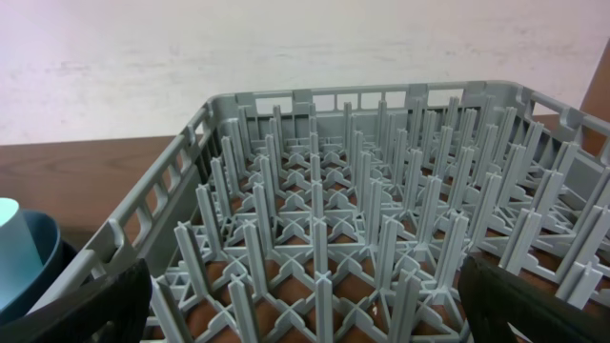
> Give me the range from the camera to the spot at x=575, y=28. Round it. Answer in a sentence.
The spot at x=575, y=28 has a depth from the camera of 53cm.
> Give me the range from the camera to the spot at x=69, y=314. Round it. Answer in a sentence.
The spot at x=69, y=314 has a depth from the camera of 6cm.
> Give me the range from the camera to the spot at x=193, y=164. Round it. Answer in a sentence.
The spot at x=193, y=164 has a depth from the camera of 39cm.
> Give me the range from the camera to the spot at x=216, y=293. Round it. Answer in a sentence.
The spot at x=216, y=293 has a depth from the camera of 28cm.
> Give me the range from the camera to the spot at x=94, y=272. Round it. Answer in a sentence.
The spot at x=94, y=272 has a depth from the camera of 21cm.
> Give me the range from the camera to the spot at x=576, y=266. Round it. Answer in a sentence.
The spot at x=576, y=266 has a depth from the camera of 26cm.
